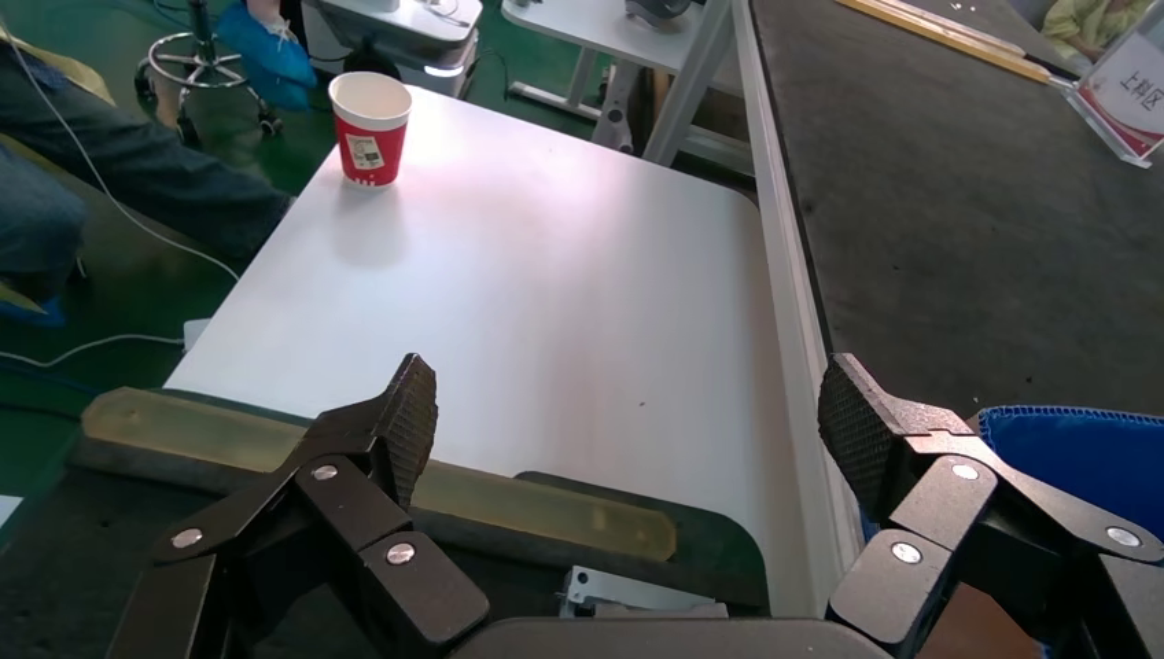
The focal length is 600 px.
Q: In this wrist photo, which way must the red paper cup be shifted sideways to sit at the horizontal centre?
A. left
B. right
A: B
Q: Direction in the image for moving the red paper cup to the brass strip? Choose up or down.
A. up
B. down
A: B
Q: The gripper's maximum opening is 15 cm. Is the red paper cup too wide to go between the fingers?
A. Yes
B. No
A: B
